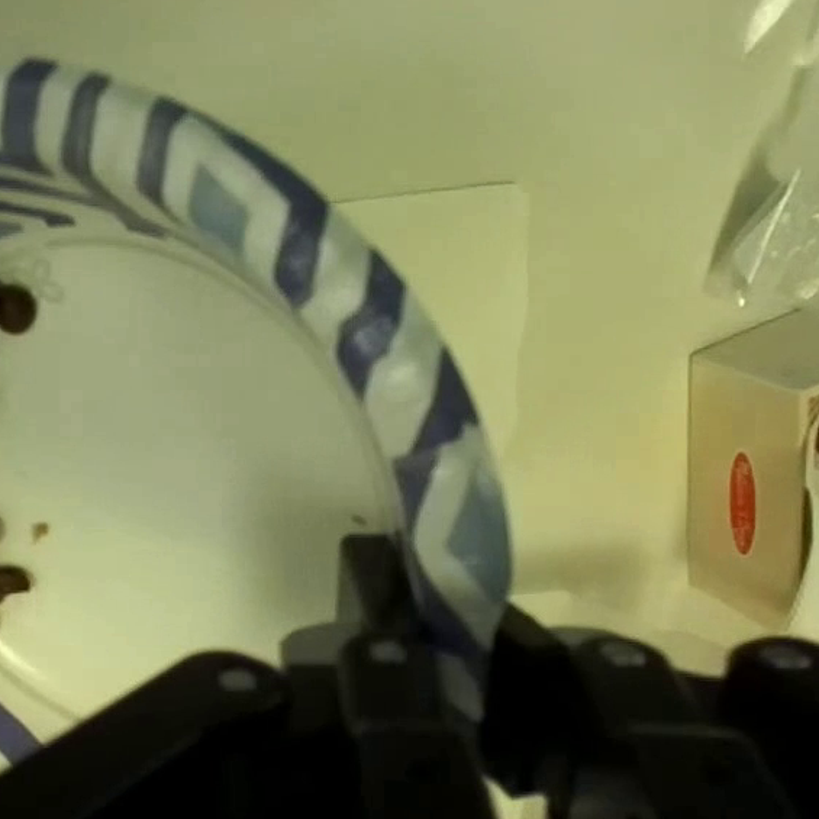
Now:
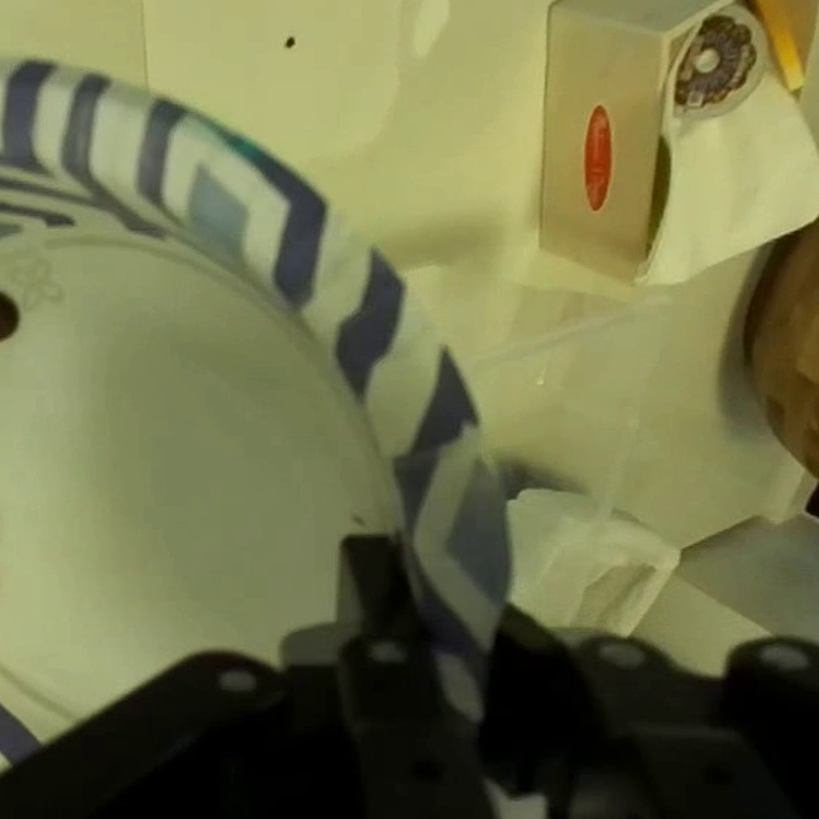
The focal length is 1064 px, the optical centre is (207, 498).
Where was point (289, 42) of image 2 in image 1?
hidden
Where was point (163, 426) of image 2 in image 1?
hidden
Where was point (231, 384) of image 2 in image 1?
hidden
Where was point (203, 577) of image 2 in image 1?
out of view
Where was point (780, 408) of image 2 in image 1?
out of view
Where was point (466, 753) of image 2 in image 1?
on the gripper
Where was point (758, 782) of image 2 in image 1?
on the gripper
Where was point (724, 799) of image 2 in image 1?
on the gripper
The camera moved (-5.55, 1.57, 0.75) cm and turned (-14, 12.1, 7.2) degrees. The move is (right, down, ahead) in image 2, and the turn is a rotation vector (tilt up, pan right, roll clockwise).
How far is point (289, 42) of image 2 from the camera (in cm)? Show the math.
In image 1: hidden, so can't triangulate
Estimated depth ≈ 40.6 cm
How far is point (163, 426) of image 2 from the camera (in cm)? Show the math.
In image 1: hidden, so can't triangulate
Estimated depth ≈ 18.9 cm
